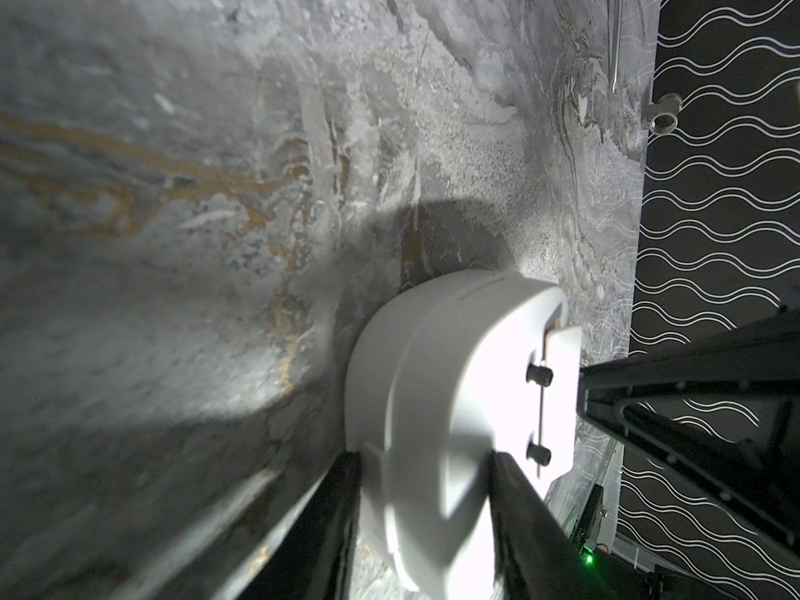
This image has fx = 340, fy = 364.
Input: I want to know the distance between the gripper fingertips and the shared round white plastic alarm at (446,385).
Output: 3.3 centimetres.
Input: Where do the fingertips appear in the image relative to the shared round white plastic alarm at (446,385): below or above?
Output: Below.
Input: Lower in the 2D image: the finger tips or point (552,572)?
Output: Point (552,572).
